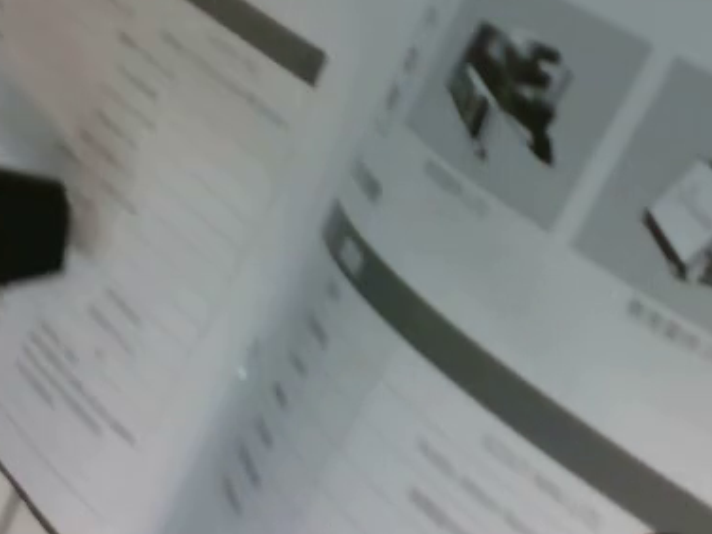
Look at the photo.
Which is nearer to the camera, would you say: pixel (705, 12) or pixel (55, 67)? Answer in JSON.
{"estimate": "pixel (705, 12)"}
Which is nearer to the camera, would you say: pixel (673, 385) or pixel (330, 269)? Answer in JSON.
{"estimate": "pixel (673, 385)"}
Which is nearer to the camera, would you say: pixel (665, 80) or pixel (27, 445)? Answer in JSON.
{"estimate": "pixel (665, 80)"}
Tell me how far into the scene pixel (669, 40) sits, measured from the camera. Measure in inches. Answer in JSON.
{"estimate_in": 6.5}
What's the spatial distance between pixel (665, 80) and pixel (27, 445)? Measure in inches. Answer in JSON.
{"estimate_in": 7.4}
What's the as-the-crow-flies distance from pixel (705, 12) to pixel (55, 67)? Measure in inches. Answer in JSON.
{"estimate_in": 6.6}
